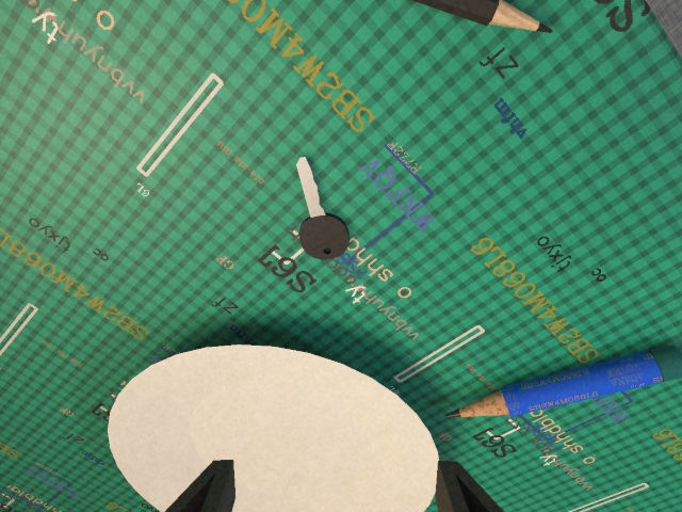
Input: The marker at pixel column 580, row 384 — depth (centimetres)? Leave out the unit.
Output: 26.1
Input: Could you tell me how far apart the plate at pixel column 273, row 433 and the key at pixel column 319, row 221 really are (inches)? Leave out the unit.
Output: 6.6
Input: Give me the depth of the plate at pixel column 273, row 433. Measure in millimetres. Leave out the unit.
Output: 320
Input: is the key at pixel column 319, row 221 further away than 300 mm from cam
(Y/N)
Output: N
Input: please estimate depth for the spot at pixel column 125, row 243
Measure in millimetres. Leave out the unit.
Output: 253
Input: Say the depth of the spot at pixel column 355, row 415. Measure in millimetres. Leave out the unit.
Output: 303
